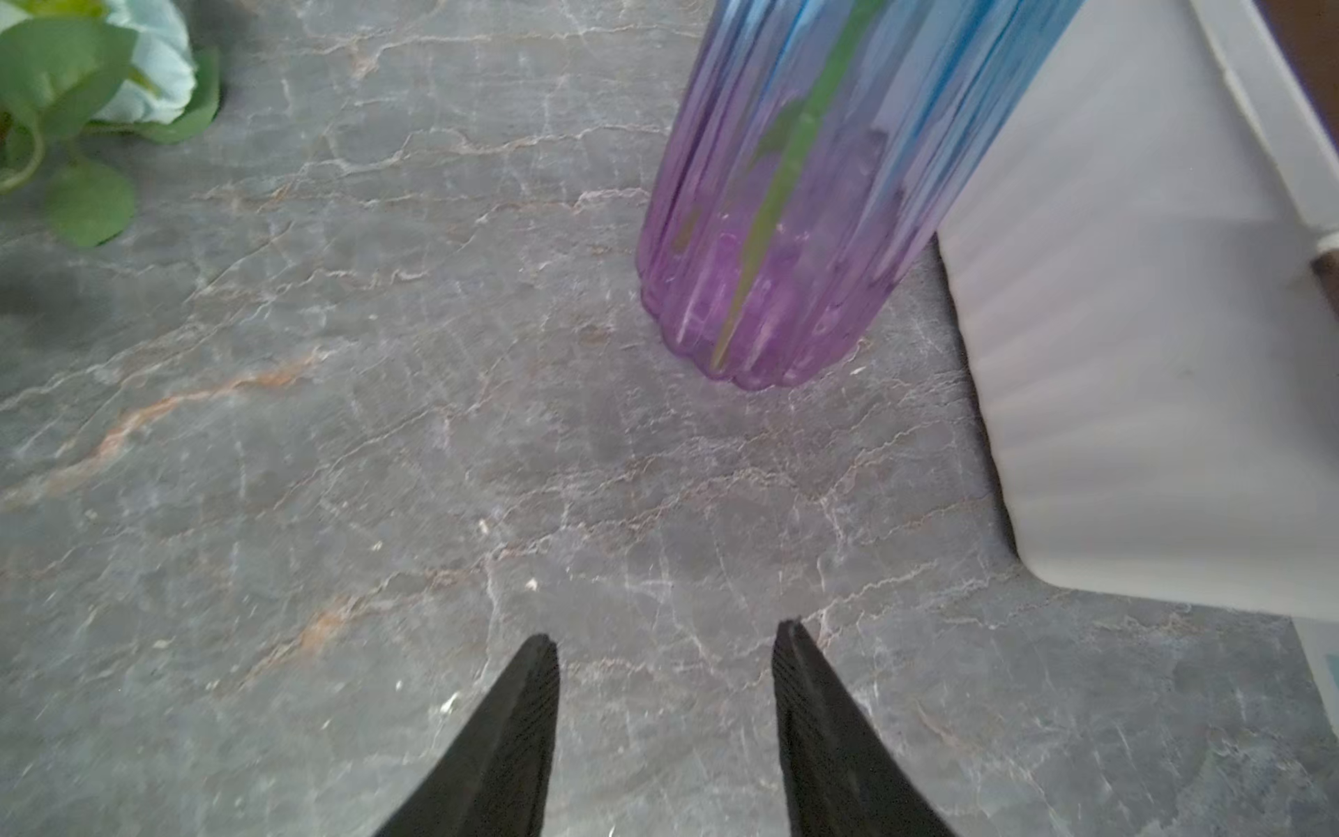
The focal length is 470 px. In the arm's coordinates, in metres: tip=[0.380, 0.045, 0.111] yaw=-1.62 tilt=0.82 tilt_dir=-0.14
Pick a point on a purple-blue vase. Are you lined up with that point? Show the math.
Purple-blue vase: at (848, 102)
Going straight down, the gripper lands at: (636, 630)
Offset right in the image ≈ 0.044 m
Offset up in the image ≈ 0.122 m
Image right, in the arm's axes = (cos(yaw), sin(yaw)) = (cos(-1.62), sin(-1.62)) = (-0.049, -0.999)
Image up, in the arm's axes = (-sin(yaw), cos(yaw)) = (0.999, -0.049)
Move = offset right * image right + offset up * image up = 0.044 * (-0.049, -0.999) + 0.122 * (0.999, -0.049) = (0.120, -0.050) m
New position = tip + move = (0.380, 0.045) + (0.120, -0.050) = (0.500, -0.005) m
Length of the move = sqrt(0.120^2 + (-0.050)^2) = 0.130 m
Lined up (within 0.02 m)? 0.130 >= 0.02, so no
